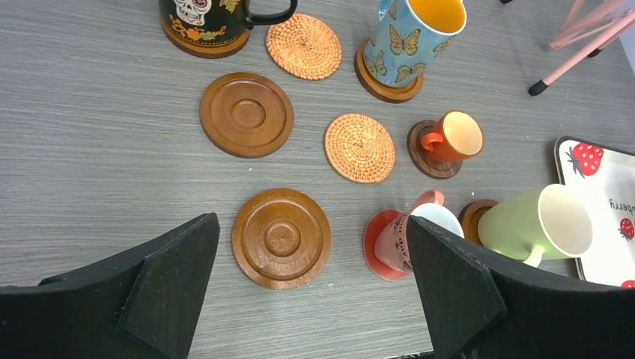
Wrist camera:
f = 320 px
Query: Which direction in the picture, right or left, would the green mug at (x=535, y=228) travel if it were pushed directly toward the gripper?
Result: left
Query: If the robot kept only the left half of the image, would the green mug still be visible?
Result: no
